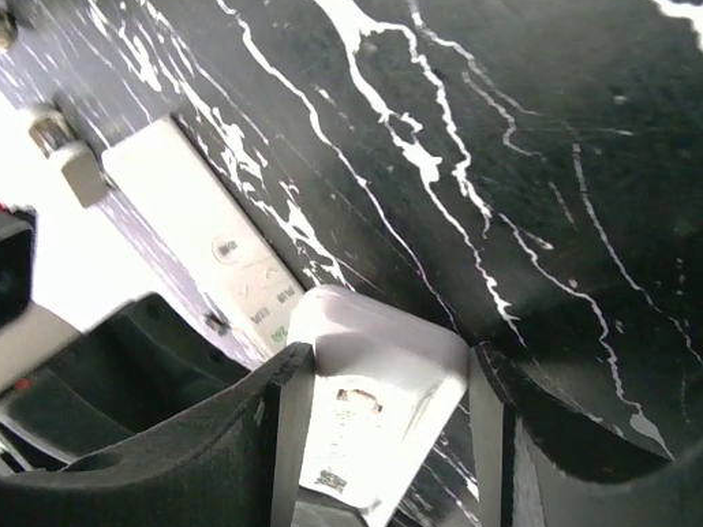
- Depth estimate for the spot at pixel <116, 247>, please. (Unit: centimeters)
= 77.1
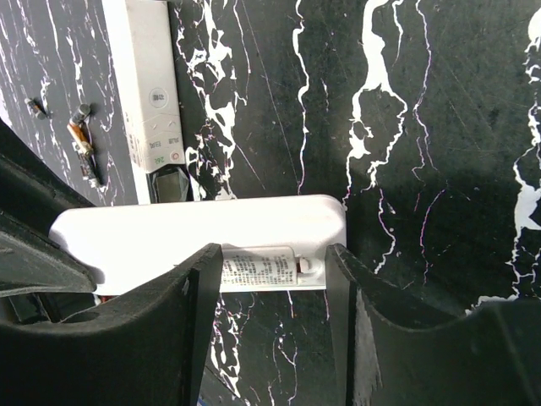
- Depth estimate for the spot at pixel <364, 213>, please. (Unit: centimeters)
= 15.9
